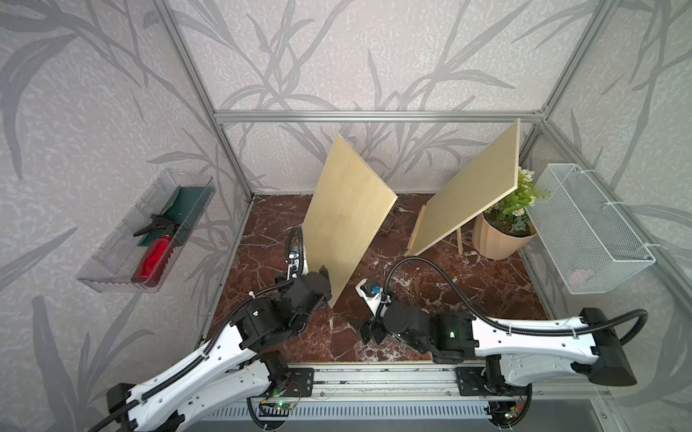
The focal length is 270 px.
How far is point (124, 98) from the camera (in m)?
0.629
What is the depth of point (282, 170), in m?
1.169
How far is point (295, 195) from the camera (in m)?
1.241
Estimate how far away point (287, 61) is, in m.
0.839
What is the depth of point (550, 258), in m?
0.784
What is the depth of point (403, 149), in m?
1.100
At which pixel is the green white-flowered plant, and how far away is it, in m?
(511, 214), 0.942 m
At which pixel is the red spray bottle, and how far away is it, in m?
(150, 269), 0.571 m
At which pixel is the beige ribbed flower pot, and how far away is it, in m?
(490, 242), 0.924 m
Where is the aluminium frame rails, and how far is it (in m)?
(597, 183), 0.742 m
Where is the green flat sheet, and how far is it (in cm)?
(185, 204), 77.6 cm
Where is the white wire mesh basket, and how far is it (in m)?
(587, 235), 0.651 m
